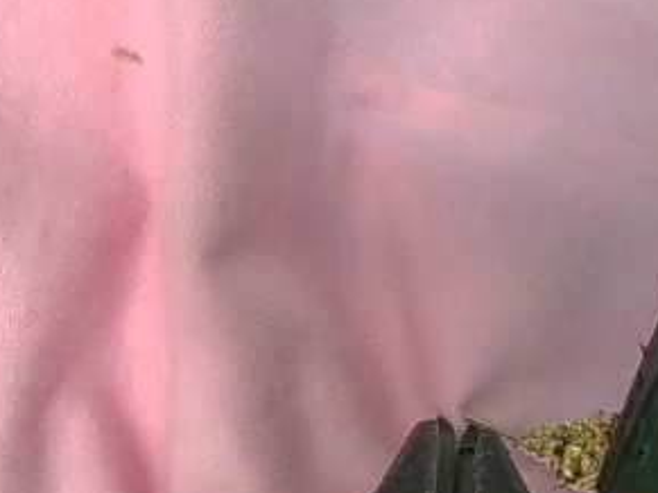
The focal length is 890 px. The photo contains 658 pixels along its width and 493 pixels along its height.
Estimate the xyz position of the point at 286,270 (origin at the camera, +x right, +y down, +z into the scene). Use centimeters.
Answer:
(-0.7, 0.5, 16.4)

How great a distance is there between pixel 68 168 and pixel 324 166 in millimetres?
44

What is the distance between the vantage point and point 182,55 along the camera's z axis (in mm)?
169

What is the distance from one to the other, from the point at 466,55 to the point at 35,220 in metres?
0.087

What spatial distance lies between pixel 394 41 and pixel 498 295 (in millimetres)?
54

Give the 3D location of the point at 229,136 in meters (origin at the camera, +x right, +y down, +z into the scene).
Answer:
(-0.017, -0.019, 0.165)

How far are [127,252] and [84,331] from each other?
1.6 centimetres

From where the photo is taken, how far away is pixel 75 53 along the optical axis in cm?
16.4

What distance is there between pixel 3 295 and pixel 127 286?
0.78 inches

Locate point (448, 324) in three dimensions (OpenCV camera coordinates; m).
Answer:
(0.024, 0.015, 0.172)

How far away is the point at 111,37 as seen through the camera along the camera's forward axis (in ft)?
0.544

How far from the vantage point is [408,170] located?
6.93 inches

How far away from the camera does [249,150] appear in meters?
0.165

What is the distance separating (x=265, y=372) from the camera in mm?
161

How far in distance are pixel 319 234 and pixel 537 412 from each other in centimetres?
5.5

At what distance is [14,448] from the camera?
0.522 feet

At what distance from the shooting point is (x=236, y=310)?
16.0 cm

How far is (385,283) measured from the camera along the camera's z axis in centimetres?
17.1
